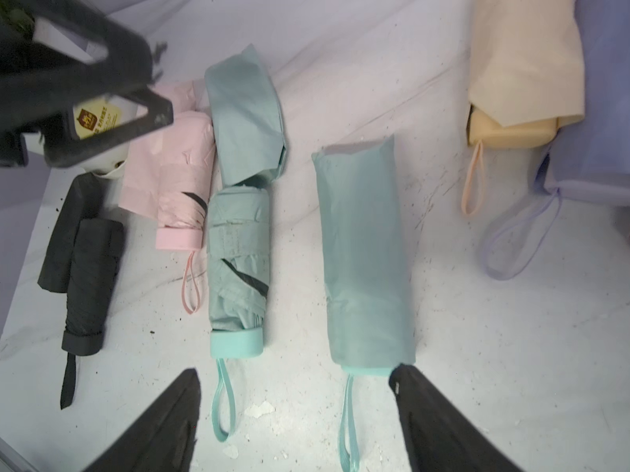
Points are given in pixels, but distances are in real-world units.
the spot at (226, 127)–the spot at (52, 104) distance - 22.8 cm
the spot at (52, 104) depth estimate - 9.7 cm
d(the spot at (32, 310), the spot at (244, 350)) - 41.9 cm
depth reading for the spot at (99, 350) - 33.3 cm
lens-to-spot at (62, 316) distance - 37.0 cm
the spot at (244, 350) depth from viewpoint - 24.2 cm
the spot at (226, 127) range from camera - 31.2 cm
